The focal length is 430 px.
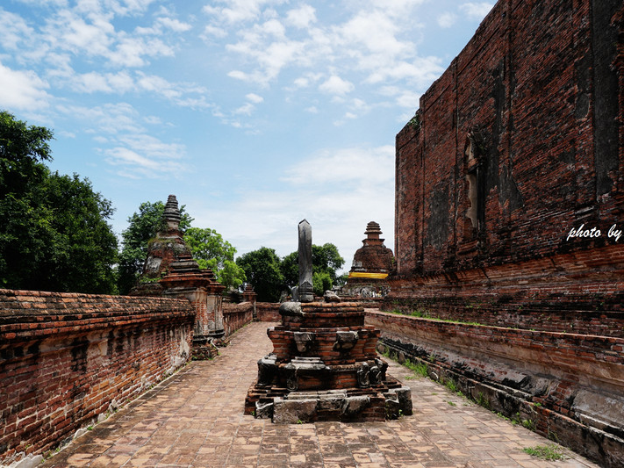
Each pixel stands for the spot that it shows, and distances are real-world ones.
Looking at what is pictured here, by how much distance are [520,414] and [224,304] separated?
42.8 ft

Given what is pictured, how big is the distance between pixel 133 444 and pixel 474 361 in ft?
16.9

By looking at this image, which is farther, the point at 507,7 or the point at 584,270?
the point at 507,7

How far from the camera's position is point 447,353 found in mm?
8036

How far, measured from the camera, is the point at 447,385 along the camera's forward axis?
24.6 ft

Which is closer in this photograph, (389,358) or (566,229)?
(566,229)

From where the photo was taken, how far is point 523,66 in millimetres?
8409

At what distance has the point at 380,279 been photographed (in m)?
31.4

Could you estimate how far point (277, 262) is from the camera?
147 ft

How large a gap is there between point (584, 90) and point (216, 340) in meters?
10.9

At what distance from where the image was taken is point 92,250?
22.1 m

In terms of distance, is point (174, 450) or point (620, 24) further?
point (620, 24)

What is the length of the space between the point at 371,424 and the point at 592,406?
2.38 m

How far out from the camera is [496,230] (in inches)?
359

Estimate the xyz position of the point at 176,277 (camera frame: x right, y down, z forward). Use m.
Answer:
(-3.34, 1.09, 10.64)

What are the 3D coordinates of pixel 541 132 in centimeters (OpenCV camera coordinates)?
(410, -181, 764)

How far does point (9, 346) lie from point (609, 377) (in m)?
5.40

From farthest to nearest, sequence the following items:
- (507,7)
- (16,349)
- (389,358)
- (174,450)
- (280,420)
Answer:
(389,358), (507,7), (280,420), (174,450), (16,349)

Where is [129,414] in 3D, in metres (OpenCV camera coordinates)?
(-2.32, 2.30, 5.47)

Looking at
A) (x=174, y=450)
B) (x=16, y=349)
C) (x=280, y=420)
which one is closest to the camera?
(x=16, y=349)

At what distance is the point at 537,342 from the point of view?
5.18 metres

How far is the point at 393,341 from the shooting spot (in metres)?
11.7

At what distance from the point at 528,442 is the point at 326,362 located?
2490 millimetres
